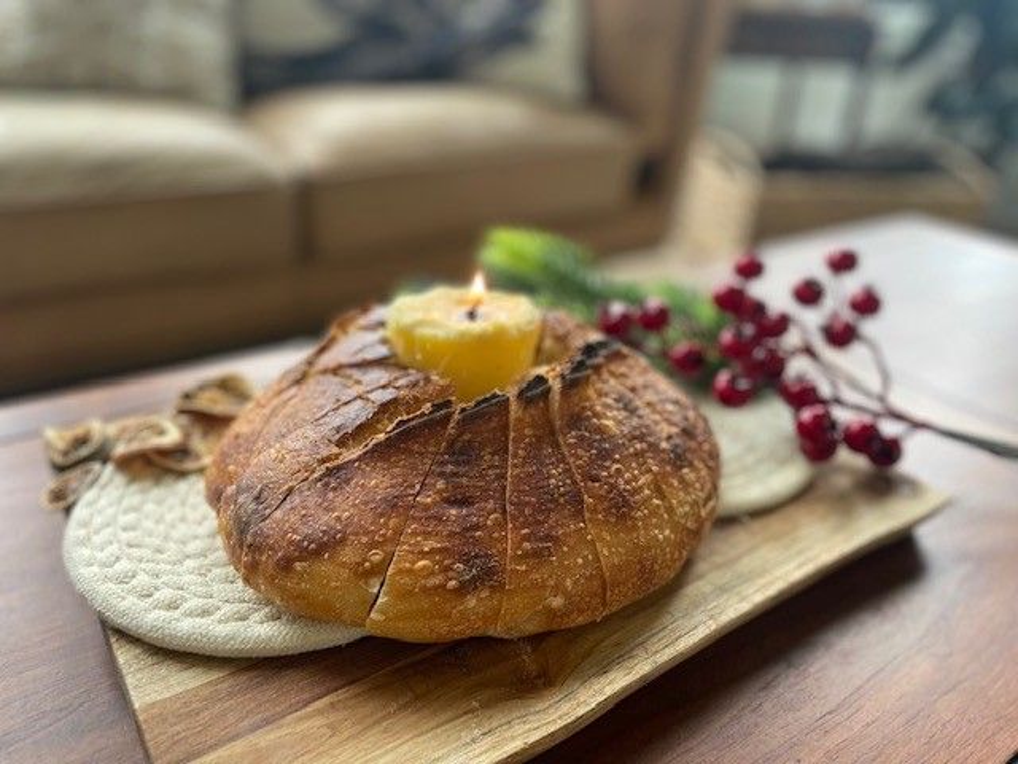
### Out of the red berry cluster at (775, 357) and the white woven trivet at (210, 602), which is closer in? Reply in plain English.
The white woven trivet is closest.

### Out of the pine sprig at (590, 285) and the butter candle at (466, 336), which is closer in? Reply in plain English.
The butter candle is closest.

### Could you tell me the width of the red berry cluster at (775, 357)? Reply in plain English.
roughly 12.2 cm

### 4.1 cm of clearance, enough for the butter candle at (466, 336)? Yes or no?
no

